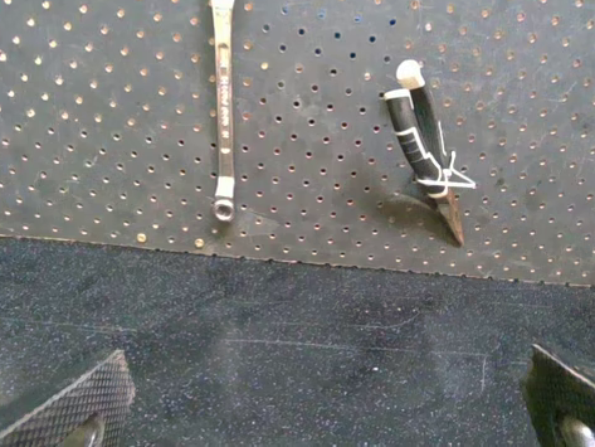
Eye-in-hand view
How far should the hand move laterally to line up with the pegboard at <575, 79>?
180 mm to the right.
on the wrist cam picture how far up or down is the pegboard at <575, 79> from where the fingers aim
You need 33 mm up.
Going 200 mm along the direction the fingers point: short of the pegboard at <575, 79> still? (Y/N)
Y
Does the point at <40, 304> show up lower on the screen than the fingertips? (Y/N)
N.
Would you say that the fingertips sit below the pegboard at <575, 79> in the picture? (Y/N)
Y.
